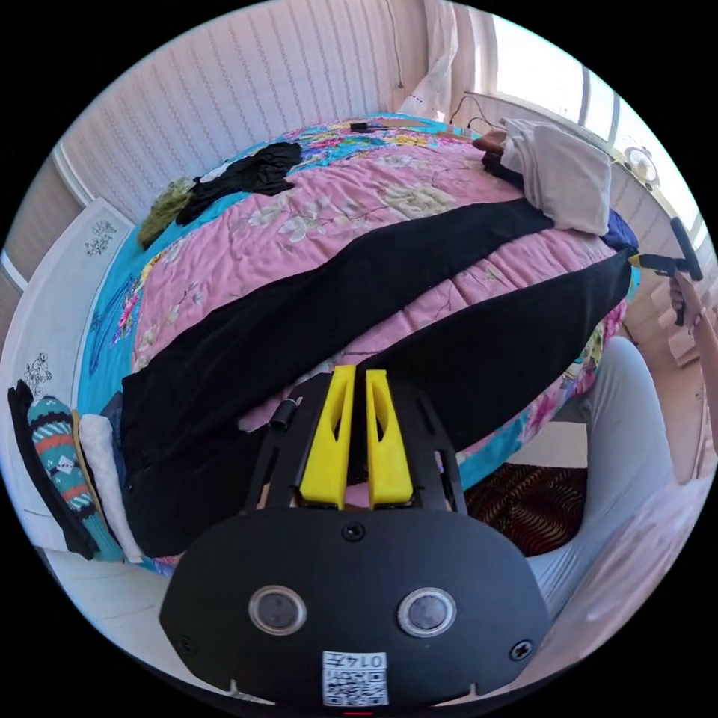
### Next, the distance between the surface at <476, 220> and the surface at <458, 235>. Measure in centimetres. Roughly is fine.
Around 10cm

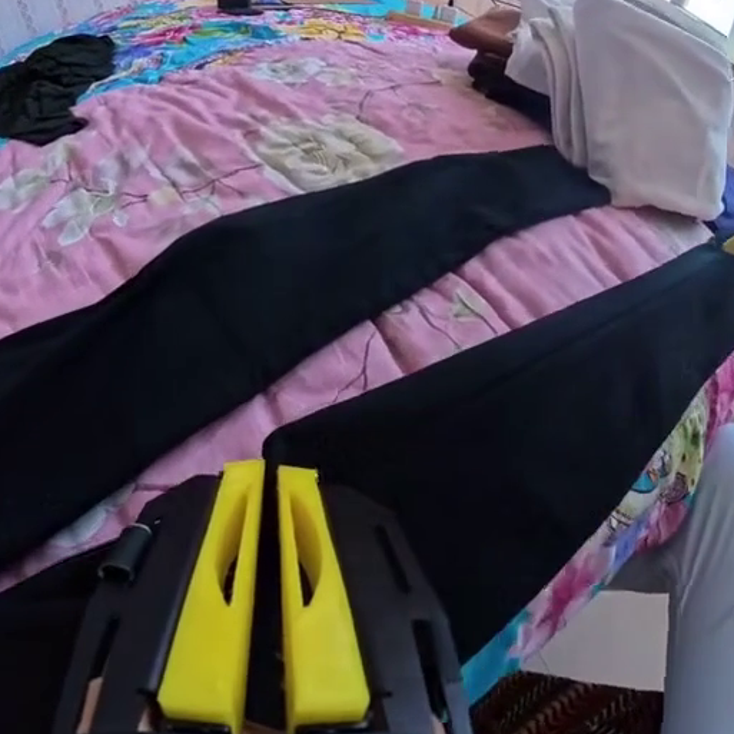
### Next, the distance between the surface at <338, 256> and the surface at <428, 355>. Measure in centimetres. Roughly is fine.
Around 14cm

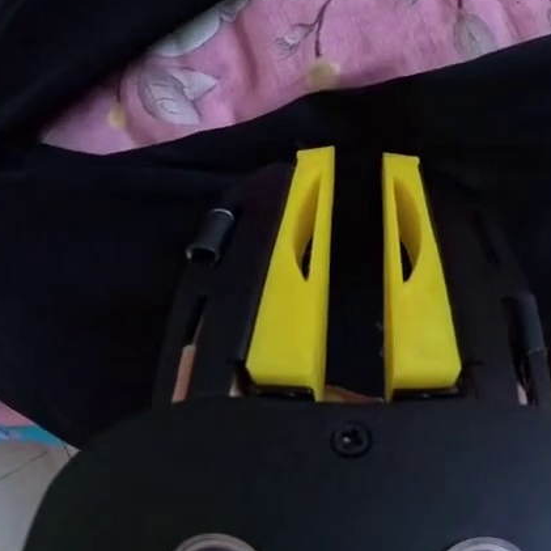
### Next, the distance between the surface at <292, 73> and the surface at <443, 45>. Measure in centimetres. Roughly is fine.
Around 10cm

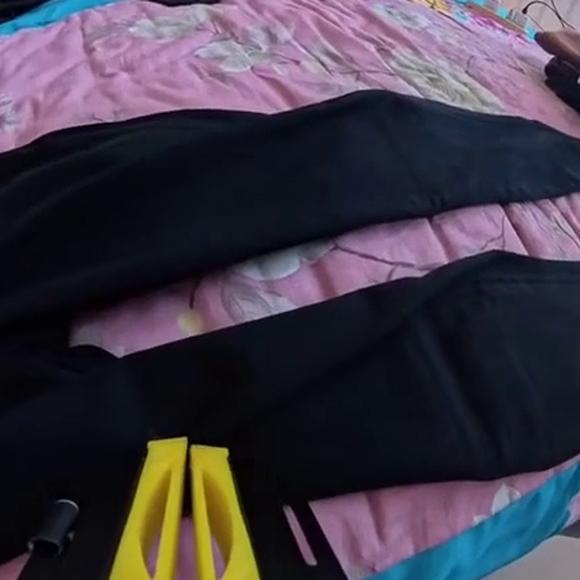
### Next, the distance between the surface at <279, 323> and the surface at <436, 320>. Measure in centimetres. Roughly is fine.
Around 14cm

